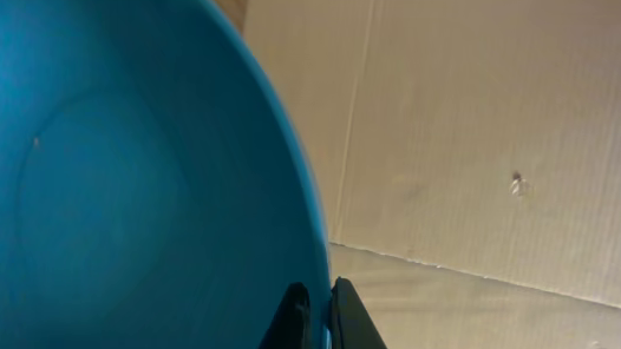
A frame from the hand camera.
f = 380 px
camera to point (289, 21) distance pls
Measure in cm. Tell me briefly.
Looking through the camera, point (289, 21) is about 49.5 centimeters away.
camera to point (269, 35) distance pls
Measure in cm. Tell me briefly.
Relative to the camera, point (269, 35) sits at a depth of 50.5 centimeters.
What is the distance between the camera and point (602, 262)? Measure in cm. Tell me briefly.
Along the camera's viewing axis, point (602, 262) is 37.3 centimeters out.
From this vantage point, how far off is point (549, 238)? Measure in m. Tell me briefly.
Measured from the camera, point (549, 238) is 0.389 meters away.
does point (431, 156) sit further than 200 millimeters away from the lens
yes
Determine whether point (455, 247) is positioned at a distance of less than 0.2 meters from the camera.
no
